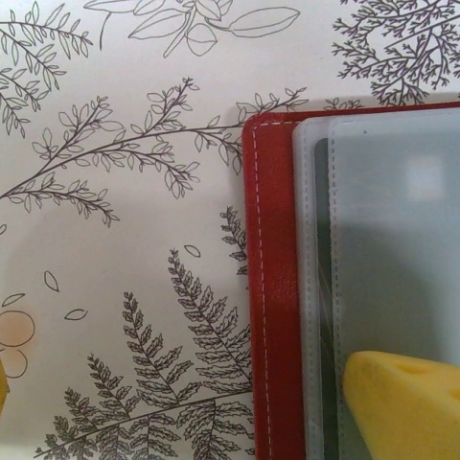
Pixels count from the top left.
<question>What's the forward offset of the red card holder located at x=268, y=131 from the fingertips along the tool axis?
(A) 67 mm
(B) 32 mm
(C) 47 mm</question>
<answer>(B)</answer>
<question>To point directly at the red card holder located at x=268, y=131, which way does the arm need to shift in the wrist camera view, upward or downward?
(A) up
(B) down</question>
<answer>(A)</answer>
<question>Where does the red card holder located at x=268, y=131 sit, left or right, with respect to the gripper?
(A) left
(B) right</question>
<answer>(B)</answer>
